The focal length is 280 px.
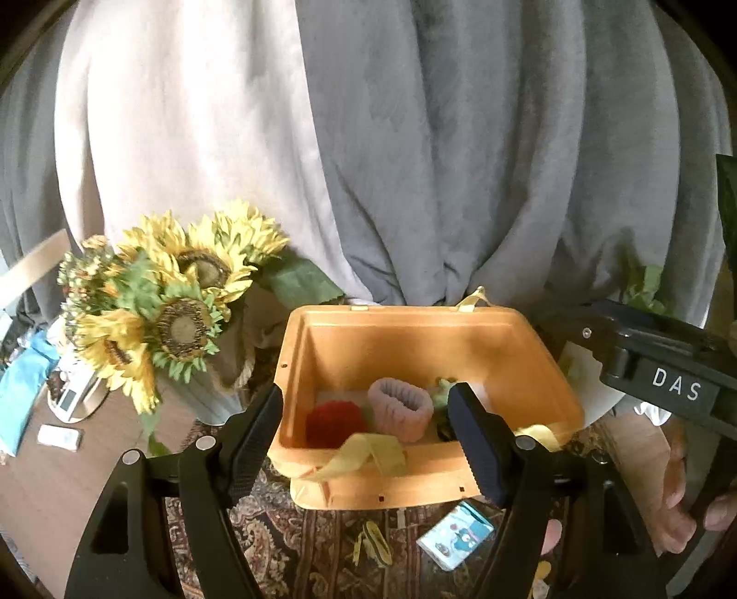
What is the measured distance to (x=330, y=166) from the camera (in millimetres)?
358

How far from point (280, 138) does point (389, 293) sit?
0.977 ft

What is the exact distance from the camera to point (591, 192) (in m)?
0.283

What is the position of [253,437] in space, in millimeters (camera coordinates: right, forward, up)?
(-37, 82, -41)

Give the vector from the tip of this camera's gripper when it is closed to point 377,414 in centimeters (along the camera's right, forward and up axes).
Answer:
(1.5, 19.1, -8.6)

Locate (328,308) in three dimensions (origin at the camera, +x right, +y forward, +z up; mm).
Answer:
(-43, 327, 5)

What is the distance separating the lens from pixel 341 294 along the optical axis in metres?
0.353

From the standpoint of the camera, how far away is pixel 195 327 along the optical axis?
7.26 inches

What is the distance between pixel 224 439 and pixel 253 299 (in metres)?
0.357

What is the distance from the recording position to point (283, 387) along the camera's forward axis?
0.230 m

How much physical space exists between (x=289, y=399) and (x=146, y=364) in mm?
122

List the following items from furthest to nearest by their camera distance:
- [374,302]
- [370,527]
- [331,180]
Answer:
[374,302] → [331,180] → [370,527]

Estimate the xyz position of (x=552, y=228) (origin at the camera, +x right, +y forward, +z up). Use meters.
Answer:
(0.233, 0.286, 0.105)

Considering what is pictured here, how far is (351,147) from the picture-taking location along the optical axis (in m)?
0.298

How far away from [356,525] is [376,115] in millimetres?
440

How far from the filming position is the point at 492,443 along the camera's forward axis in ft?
0.244

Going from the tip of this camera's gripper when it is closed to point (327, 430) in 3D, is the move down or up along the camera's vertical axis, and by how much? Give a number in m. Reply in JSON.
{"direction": "down", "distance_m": 0.092}

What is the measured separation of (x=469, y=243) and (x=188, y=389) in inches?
15.49

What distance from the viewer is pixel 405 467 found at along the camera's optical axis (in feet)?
0.583

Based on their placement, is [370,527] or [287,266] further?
[287,266]

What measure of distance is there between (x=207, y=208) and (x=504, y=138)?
40.6cm

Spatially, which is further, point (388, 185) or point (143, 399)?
point (388, 185)

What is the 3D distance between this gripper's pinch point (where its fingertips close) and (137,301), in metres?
0.182

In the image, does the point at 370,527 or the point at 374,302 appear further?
the point at 374,302

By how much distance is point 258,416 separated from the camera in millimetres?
89

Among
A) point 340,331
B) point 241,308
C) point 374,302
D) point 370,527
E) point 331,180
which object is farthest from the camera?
point 374,302

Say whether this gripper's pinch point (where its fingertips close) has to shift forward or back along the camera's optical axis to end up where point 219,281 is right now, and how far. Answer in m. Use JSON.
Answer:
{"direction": "forward", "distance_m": 0.103}
